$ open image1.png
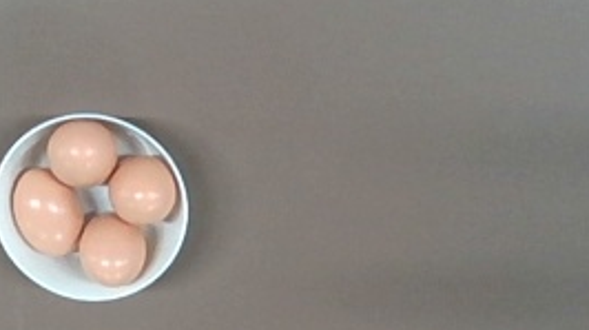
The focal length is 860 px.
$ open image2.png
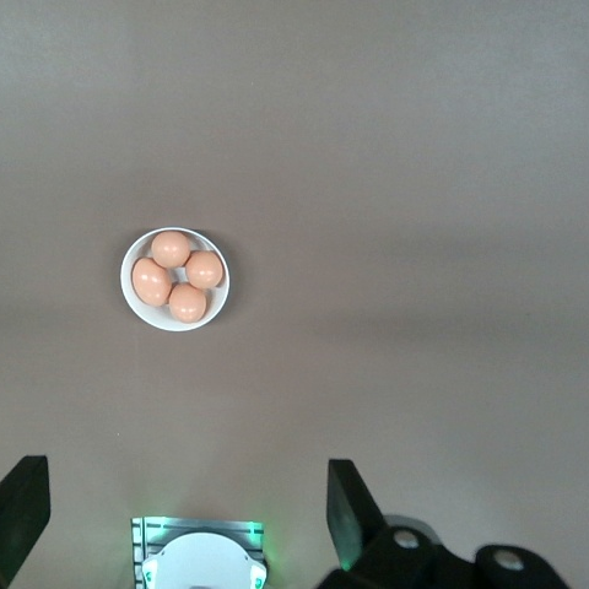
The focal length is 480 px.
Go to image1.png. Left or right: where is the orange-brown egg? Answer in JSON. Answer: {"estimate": "left"}
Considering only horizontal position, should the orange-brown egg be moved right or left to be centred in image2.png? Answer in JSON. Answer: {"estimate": "right"}
